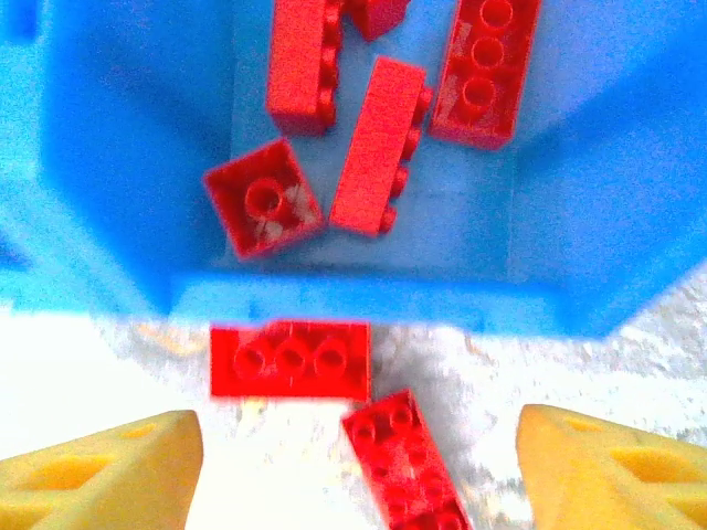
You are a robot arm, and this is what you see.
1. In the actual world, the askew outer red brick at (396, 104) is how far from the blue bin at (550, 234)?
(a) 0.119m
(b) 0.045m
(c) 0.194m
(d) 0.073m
d
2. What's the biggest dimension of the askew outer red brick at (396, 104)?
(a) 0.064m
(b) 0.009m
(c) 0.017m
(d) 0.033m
a
